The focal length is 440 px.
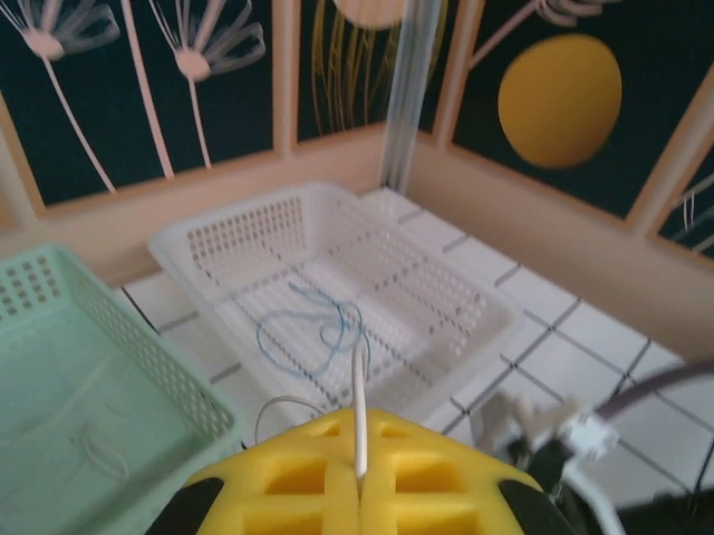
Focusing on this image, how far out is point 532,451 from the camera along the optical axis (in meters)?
0.19

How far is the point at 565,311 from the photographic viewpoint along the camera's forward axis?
61.7 centimetres

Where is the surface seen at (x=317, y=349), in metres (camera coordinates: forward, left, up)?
(0.513, 0.043, -0.092)

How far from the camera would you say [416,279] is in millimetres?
544

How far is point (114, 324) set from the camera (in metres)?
0.46

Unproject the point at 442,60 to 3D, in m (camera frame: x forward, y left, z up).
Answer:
(0.730, -0.146, 0.349)

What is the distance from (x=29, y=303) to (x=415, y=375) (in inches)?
17.35

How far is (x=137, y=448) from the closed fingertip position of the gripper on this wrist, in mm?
385

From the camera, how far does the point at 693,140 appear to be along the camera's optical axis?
527 mm

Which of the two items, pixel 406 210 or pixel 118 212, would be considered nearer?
pixel 118 212

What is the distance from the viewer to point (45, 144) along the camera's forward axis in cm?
45.8

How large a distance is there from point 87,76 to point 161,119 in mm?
89

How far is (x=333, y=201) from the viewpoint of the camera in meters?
0.61

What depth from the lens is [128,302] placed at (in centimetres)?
54.3

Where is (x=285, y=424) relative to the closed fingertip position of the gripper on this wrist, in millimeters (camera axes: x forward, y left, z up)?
(341, 70, -118)

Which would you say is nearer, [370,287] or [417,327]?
[417,327]

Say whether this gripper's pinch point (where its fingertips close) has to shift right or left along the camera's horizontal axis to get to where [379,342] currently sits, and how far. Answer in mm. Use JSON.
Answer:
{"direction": "right", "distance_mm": 29}

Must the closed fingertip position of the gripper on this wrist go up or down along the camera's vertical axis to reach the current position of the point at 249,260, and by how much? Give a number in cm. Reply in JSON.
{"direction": "up", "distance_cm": 4.7}

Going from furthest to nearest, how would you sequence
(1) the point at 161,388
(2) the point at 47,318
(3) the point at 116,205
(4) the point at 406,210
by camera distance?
(4) the point at 406,210 → (3) the point at 116,205 → (2) the point at 47,318 → (1) the point at 161,388

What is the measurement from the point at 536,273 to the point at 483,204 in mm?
148

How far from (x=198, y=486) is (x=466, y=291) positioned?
0.45 metres

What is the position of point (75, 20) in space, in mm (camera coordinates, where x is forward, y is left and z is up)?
(423, 271, 242)

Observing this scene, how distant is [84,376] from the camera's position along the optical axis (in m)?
0.45

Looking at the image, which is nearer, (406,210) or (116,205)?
(116,205)

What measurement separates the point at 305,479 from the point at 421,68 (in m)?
0.78

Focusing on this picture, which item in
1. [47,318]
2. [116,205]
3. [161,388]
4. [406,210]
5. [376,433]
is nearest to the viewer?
[376,433]

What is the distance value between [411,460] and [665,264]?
668 mm
